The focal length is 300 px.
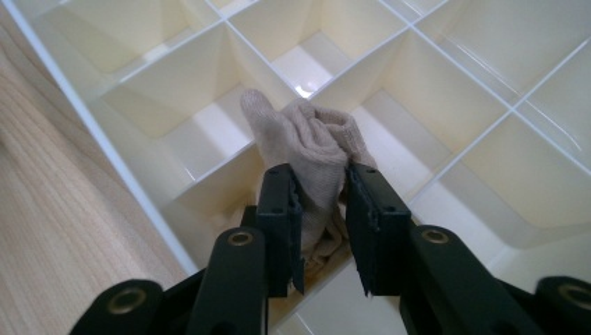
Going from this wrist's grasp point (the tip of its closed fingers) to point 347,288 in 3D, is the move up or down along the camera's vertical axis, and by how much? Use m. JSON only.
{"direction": "down", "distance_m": 0.051}

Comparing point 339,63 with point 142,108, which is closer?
point 142,108

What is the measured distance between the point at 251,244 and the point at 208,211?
8.6cm

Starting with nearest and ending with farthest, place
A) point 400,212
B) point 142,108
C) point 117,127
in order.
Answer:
1. point 400,212
2. point 117,127
3. point 142,108

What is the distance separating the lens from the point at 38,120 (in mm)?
176

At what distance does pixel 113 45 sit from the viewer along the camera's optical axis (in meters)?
0.17

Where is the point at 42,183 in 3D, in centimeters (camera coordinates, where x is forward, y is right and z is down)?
(16.3, -13.7, 0.9)

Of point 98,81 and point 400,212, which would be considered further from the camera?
point 98,81

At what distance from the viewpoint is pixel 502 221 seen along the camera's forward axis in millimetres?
154

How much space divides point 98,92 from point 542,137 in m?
0.18

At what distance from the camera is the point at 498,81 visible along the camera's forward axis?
0.592ft

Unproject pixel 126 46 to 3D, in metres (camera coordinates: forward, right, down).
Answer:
(0.178, -0.100, -0.071)

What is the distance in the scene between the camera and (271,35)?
16.7 centimetres

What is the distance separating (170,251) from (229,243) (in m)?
0.10

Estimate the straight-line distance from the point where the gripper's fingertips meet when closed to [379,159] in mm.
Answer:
66

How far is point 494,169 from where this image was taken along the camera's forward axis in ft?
0.49

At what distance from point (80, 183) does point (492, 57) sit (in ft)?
0.81

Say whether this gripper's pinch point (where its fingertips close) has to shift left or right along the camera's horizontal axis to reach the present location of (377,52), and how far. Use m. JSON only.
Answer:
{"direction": "right", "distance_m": 0.029}

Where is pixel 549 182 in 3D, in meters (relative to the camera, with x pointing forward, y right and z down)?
(0.130, 0.110, 0.006)

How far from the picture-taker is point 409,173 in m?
0.16

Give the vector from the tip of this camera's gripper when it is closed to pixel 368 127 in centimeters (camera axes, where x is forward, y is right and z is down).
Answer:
(6.0, 3.3, -2.9)

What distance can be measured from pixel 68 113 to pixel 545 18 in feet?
0.86

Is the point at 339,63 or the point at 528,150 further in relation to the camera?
the point at 339,63

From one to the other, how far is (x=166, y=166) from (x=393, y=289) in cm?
13.0

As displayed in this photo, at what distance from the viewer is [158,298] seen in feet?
0.18

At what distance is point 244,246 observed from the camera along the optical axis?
0.206 feet

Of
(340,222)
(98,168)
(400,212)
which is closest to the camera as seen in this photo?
(400,212)
